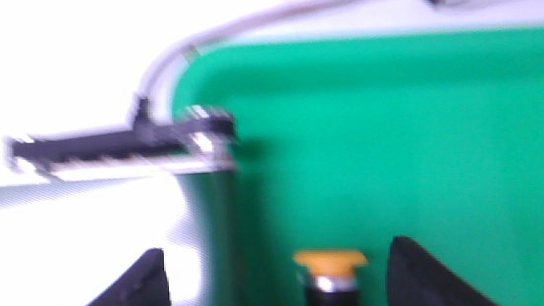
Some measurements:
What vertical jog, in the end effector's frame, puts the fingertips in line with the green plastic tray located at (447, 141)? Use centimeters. 2.5 down
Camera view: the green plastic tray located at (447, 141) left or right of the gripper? right
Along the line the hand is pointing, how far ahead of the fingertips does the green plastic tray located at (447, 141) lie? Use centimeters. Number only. 16.9
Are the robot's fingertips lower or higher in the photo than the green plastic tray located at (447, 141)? lower
